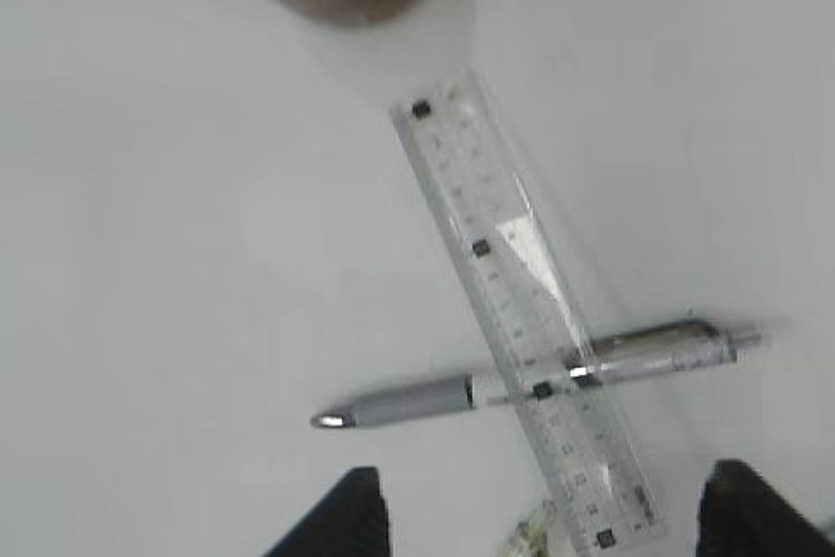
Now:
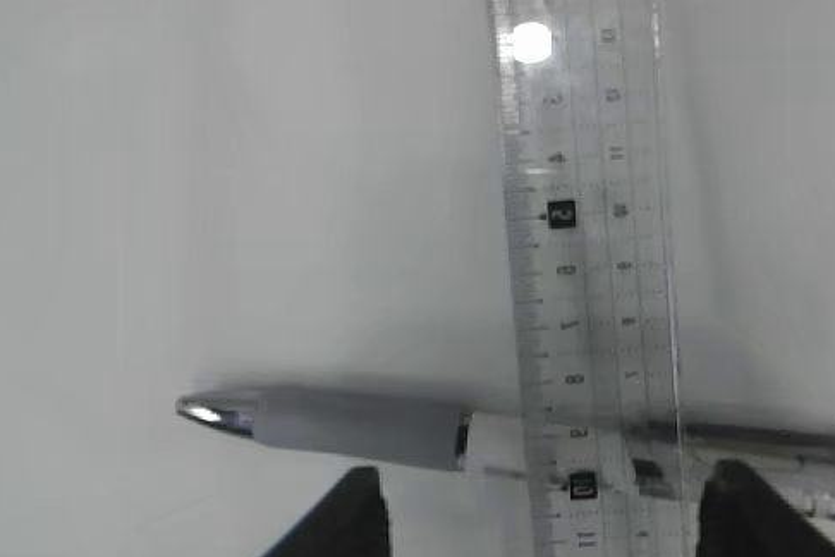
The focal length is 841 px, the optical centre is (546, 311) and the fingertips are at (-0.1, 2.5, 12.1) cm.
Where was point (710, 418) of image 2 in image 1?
[604, 332]
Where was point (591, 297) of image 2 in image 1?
[511, 286]
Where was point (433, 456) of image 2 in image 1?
[457, 404]
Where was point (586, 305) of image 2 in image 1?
[510, 291]
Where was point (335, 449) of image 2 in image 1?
[403, 417]
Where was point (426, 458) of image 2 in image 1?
[454, 406]
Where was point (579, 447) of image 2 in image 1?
[533, 370]
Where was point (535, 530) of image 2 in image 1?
[523, 424]
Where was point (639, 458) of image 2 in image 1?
[569, 364]
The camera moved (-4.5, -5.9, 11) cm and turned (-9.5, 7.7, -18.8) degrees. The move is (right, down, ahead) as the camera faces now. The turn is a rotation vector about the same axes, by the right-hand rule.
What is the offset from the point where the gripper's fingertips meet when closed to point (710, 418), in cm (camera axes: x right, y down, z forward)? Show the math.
Same point in image 1: (604, 332)
Lens distortion: small
Corrected for the turn = (604, 332) rotated by (9.5, -7.7, 18.8) degrees = (506, 193)
Shift in y = 193 − 418 = -225 px
Pixels from centre = 193 − 311 = -118 px
Depth = (focal length × move down − pixels from centre × move ahead) / shift = (841 × (-5.9) − (-118) × 11) / (-225) = (-4961.9 − (-1298)) / (-225) = -3663.9 / (-225) = 16.3 cm
Right of the camera = (x − centre x) × depth / focal length = (710 − 546) × 16.3 / 841 = 3.2 cm
Down from the camera = (y − centre y) × depth / focal length = (418 − 311) × 16.3 / 841 = 2.1 cm
Offset = (right, down, depth) − fingertips = (3.2, 2.1, 16.3) − (-0.1, 2.5, 12.1) = (3.3, -0.4, 4.2) cm
Between the fingers? no
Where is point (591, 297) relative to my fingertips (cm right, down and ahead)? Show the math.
Same point in image 1: (511, 286)
Lens distortion: small
Corrected for the turn = (511, 286) rotated by (9.5, -7.7, 18.8) degrees = (430, 116)
Shift in y = 116 − 297 = -181 px
Pixels from centre = 116 − 311 = -195 px
Depth = (focal length × move down − pixels from centre × move ahead) / shift = (841 × (-5.9) − (-195) × 11) / (-181) = (-4961.9 − (-2145)) / (-181) = -2816.9 / (-181) = 15.6 cm
Right of the camera = (x − centre x) × depth / focal length = (591 − 546) × 15.6 / 841 = 0.8 cm
Down from the camera = (y − centre y) × depth / focal length = (297 − 311) × 15.6 / 841 = -0.3 cm
Offset = (right, down, depth) − fingertips = (0.8, -0.3, 15.6) − (-0.1, 2.5, 12.1) = (0.9, -2.8, 3.5) cm
Between the fingers? no
